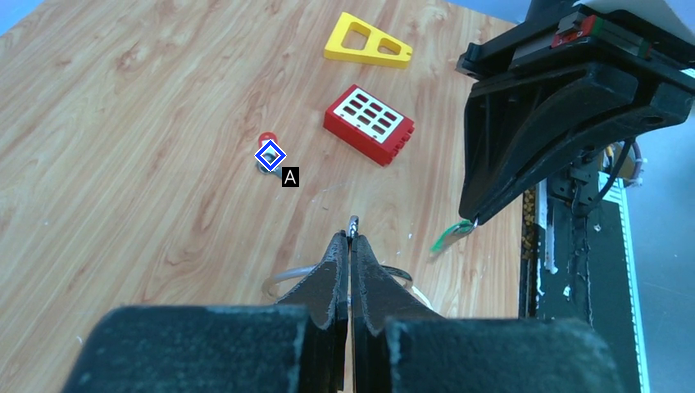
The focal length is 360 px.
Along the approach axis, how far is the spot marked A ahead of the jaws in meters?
0.227 m forward.

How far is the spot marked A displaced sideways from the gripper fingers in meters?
0.099 m left.

